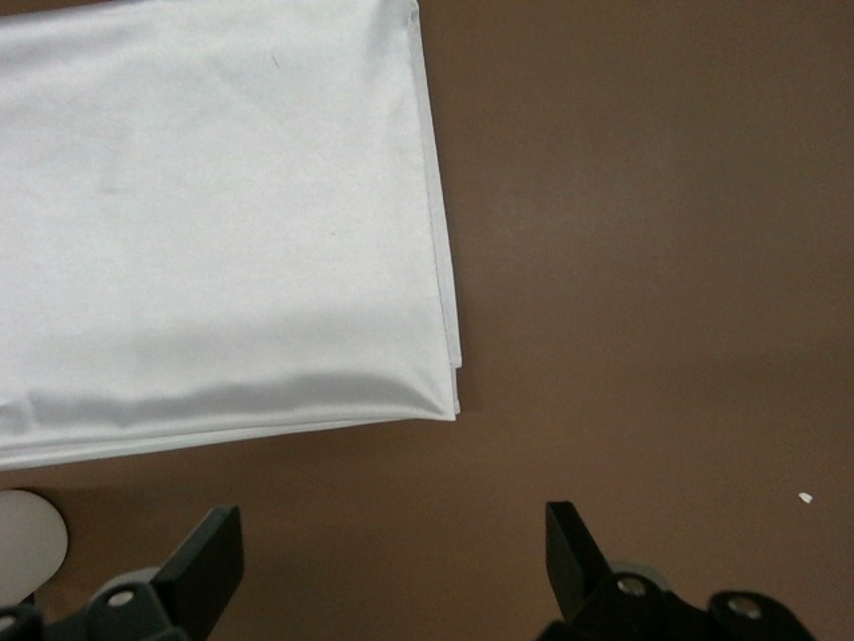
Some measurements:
The gripper's remaining advance to be level with the cloth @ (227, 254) is 26.0 cm.
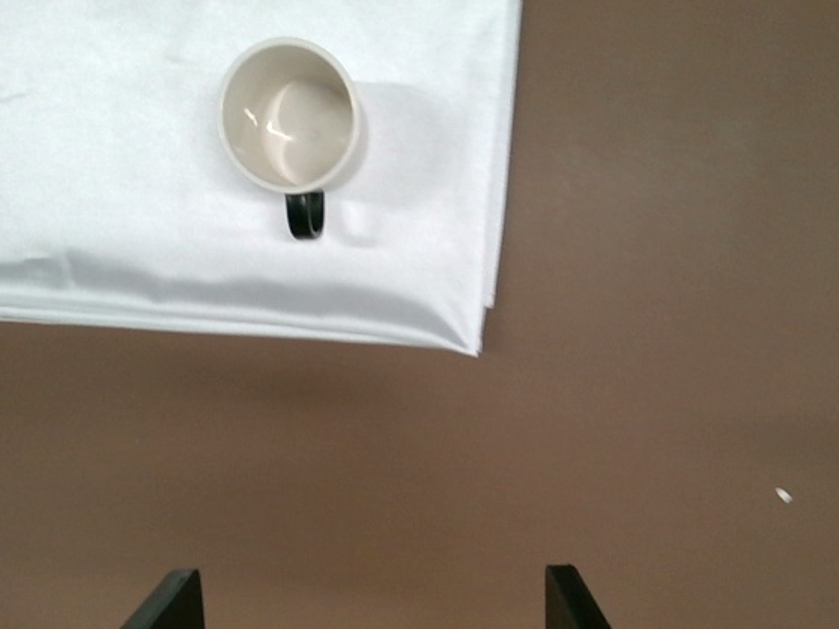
The gripper's remaining advance to be level with the cloth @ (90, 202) is 33.1 cm.
